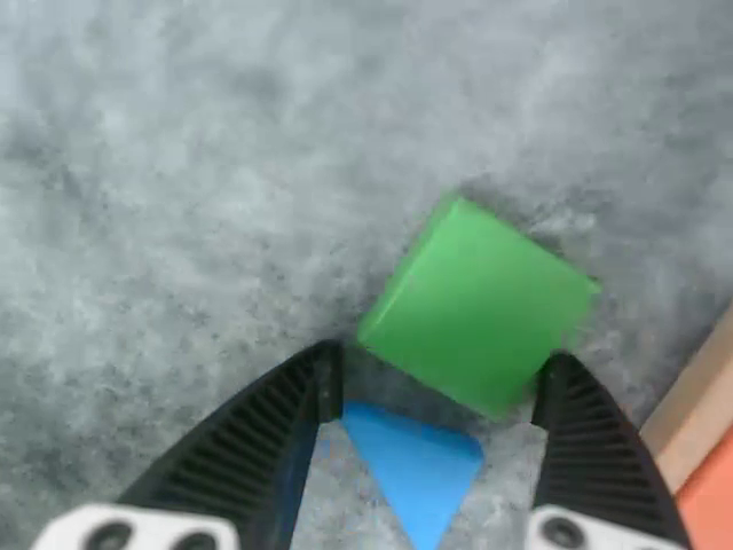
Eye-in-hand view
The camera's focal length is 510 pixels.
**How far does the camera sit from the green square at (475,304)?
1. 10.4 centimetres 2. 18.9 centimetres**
1

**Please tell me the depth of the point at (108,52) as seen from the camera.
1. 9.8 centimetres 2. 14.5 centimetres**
1

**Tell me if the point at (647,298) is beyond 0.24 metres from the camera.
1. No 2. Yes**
1

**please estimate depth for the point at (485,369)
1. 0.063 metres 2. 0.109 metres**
2

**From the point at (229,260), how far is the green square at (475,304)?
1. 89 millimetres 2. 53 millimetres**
2

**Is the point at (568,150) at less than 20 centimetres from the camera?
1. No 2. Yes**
2

